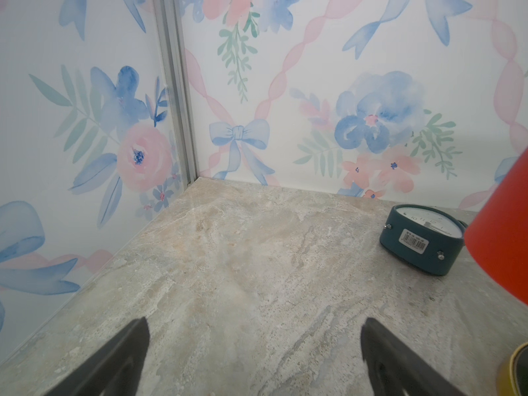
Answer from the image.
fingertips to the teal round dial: 28 centimetres
